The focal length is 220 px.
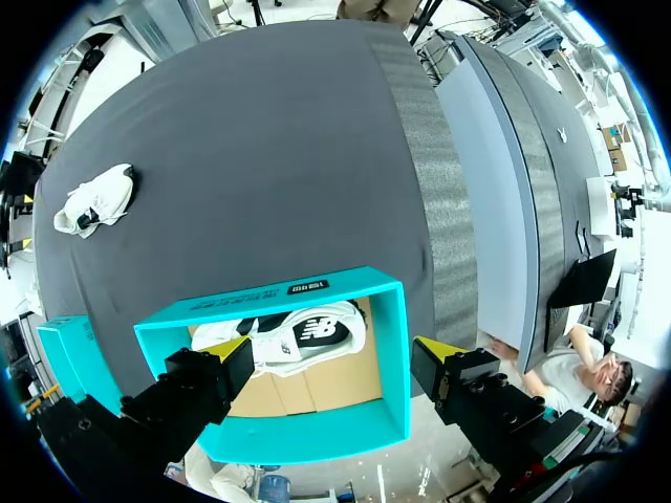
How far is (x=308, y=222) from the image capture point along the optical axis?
14.27 inches

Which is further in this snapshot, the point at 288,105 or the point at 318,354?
the point at 288,105

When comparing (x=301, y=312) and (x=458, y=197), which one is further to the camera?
(x=458, y=197)

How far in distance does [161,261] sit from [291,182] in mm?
293

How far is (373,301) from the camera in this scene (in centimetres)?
36.1

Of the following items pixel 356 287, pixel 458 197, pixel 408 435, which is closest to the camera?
pixel 356 287

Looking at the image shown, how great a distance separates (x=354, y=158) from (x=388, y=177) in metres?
0.069

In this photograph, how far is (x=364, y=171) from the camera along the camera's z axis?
0.367m

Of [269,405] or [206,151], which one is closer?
[206,151]

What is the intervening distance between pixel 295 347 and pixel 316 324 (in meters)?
0.059

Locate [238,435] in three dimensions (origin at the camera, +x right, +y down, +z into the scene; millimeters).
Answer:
(-196, 367, 312)

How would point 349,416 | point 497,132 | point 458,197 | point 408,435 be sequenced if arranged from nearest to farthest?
point 408,435, point 349,416, point 458,197, point 497,132

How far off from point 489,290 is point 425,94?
744 millimetres

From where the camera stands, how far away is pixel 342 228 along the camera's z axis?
370 mm

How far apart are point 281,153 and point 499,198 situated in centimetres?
70.0

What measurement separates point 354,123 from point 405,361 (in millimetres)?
401

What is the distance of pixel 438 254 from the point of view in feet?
1.306

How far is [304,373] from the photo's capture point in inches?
14.82

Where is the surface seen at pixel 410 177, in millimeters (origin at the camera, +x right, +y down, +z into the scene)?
(143, -148, 378)

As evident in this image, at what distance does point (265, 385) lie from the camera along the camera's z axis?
371mm

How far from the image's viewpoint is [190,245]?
339 millimetres

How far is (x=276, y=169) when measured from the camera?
1.143ft

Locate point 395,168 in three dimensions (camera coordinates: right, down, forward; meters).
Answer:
(0.114, -0.163, 0.373)
